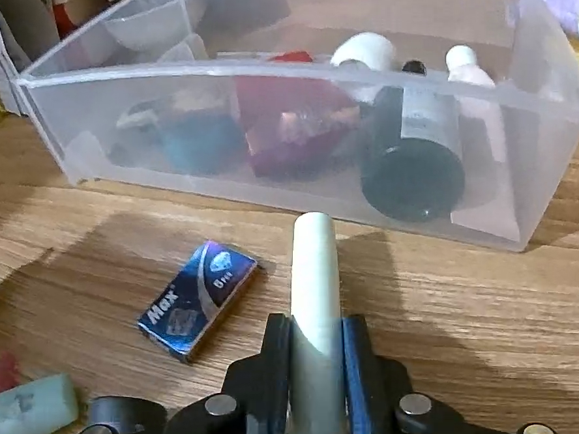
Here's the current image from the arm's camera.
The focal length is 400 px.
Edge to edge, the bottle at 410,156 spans 34 millimetres.
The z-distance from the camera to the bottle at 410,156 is 135 millimetres.
